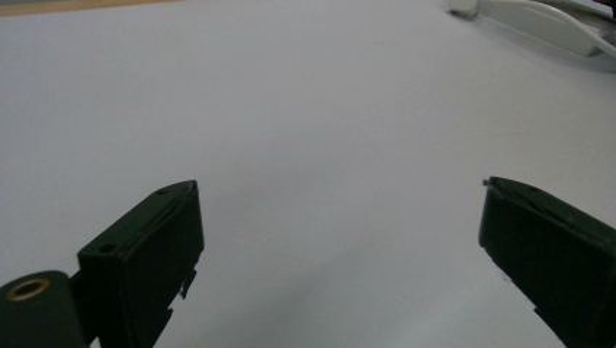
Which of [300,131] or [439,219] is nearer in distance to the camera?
[439,219]

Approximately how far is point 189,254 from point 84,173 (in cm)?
14.9

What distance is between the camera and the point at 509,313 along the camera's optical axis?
0.489 feet

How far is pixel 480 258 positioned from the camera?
168 millimetres

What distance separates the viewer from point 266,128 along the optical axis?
0.228 meters

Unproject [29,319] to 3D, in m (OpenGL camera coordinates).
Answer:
(-0.044, -0.023, -0.050)

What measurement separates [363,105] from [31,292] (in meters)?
0.234

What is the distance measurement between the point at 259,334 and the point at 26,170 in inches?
6.73

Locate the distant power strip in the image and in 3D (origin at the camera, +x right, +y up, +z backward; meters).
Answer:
(538,25), at (0.271, 0.176, -0.369)

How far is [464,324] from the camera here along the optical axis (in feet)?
0.474

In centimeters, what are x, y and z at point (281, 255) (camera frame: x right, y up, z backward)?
(-1.4, -4.2, -16.2)

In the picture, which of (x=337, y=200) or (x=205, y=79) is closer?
(x=337, y=200)

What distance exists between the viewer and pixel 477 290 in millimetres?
156

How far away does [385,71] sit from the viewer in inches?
11.62

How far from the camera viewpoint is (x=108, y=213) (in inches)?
6.71

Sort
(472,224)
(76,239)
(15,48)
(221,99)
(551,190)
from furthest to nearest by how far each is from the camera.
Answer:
(15,48), (221,99), (551,190), (472,224), (76,239)

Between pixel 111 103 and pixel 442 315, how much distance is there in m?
0.257

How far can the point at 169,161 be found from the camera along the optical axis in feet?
0.655
